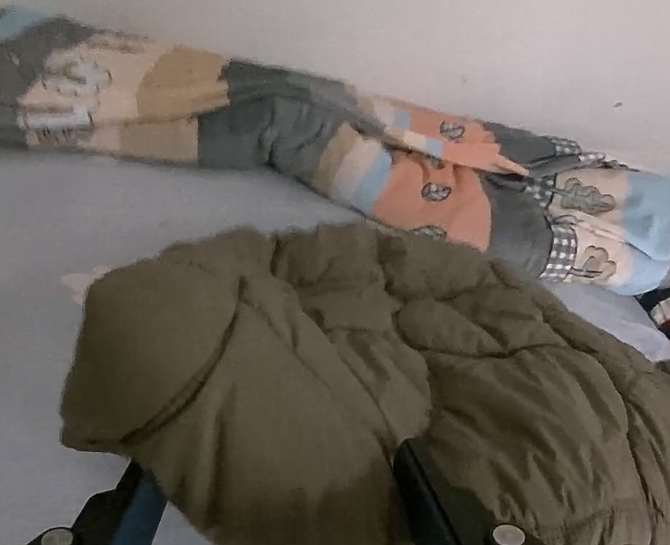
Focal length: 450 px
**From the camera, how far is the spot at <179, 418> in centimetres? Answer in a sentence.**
It's 11.7 centimeters away.

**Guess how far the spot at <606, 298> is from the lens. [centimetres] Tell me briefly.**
Close to 74.5 centimeters.

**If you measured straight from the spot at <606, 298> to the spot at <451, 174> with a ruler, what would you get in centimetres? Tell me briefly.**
Looks like 39.4 centimeters.

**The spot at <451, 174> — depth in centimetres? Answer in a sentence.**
The camera is 66.8 centimeters from the spot at <451, 174>.

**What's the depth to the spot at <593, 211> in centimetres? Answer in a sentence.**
It's 71.4 centimeters away.

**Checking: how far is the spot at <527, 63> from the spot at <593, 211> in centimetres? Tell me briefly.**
Around 47.5 centimeters.

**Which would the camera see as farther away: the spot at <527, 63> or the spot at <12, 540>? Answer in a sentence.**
The farther one is the spot at <527, 63>.

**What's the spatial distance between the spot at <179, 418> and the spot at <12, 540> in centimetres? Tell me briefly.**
Approximately 19.4 centimeters.

